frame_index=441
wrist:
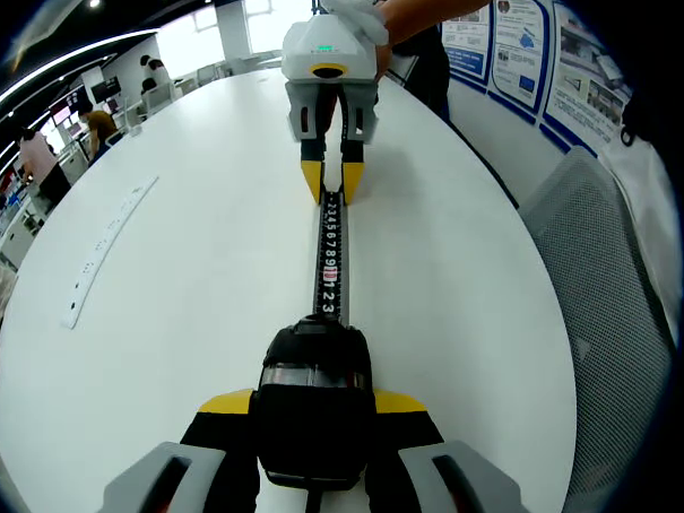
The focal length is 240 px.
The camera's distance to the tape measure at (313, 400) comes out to 6.8 cm.
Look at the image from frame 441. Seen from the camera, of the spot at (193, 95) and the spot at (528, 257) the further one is the spot at (193, 95).
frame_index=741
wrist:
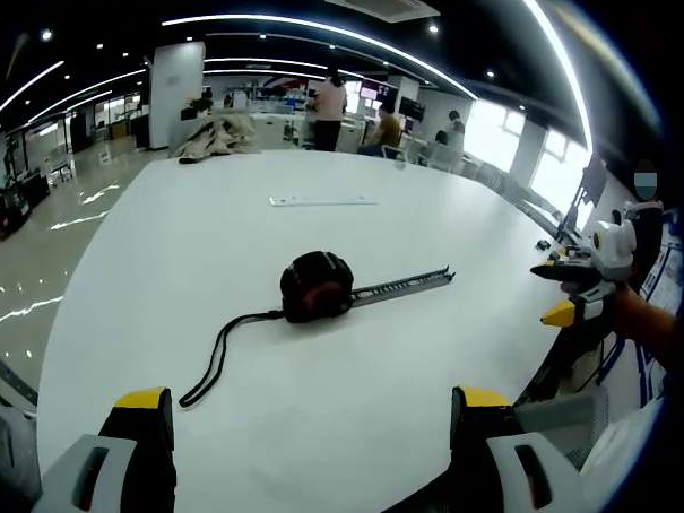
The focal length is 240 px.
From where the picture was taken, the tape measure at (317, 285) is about 25.9 cm away.
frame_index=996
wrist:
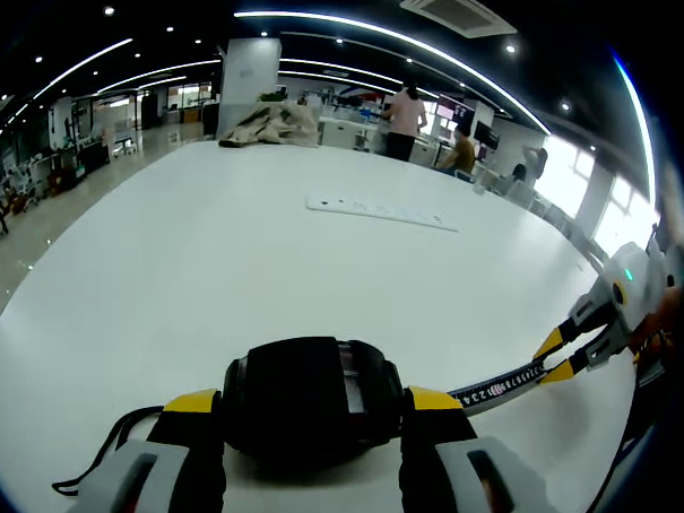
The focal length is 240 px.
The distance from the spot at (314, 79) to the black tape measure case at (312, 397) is 681.2 cm.
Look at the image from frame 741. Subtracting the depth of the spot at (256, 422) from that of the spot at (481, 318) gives 19.5 cm.
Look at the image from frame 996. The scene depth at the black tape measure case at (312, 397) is 6.7 cm.
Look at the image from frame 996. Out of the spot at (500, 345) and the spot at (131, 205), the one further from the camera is the spot at (131, 205).
